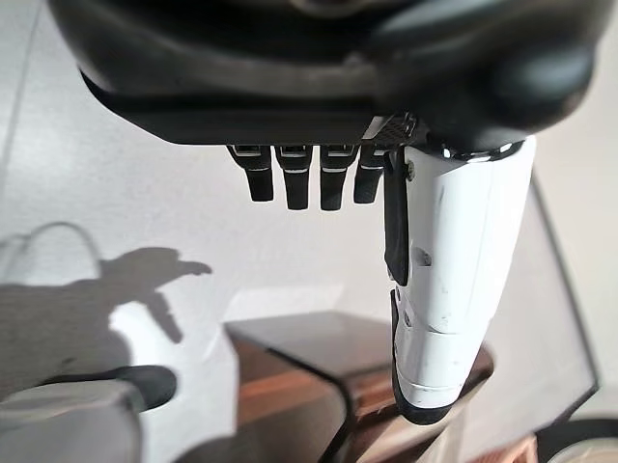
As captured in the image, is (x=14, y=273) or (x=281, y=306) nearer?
(x=14, y=273)

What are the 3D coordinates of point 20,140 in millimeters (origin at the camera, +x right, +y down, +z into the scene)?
(-478, -140, 501)

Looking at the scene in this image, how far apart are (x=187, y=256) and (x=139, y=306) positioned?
11.4 centimetres

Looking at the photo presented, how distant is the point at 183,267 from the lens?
1.913 feet

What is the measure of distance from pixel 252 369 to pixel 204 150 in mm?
451

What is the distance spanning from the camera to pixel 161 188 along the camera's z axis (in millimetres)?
593

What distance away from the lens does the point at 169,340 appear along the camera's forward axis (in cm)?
54.7

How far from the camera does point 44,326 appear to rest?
466 millimetres

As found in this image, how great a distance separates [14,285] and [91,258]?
0.325ft

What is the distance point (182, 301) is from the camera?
57.0 cm

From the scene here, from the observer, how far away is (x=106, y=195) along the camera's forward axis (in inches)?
21.42

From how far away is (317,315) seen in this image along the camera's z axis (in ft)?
2.331

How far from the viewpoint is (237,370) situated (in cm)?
59.6

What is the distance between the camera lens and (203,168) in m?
0.642

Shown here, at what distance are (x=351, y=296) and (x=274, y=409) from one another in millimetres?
296

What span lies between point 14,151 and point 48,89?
127mm

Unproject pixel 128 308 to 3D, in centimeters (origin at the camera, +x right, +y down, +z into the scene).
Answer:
(-31.7, 13.6, 52.6)

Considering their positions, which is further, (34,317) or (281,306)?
(281,306)

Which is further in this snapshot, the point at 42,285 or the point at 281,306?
the point at 281,306

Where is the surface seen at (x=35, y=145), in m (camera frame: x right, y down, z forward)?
(-0.462, -0.134, 0.510)

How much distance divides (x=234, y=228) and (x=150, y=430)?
370mm
